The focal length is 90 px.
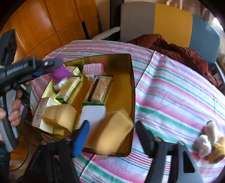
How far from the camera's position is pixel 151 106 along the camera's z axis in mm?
202

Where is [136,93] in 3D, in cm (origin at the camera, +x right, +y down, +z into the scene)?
(6.5, -1.4, 22.8)

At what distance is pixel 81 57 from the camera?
1.287ft

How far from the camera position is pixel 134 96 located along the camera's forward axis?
6.35 inches

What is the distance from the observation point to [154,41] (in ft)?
1.29

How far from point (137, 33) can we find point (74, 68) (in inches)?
31.42

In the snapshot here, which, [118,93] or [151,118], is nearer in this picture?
[151,118]

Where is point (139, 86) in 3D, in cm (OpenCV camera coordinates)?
(7.8, -3.4, 23.8)

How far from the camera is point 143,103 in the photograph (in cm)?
21.4

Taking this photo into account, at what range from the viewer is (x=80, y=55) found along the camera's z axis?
40.8 cm

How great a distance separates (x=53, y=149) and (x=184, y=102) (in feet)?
1.01

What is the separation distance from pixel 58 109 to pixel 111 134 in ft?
0.45

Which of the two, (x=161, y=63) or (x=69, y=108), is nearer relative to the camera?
(x=69, y=108)

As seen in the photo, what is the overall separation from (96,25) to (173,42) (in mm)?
1084

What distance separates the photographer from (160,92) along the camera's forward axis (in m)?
0.22

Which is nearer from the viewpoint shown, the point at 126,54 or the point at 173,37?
the point at 126,54

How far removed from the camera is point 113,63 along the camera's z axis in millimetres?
283
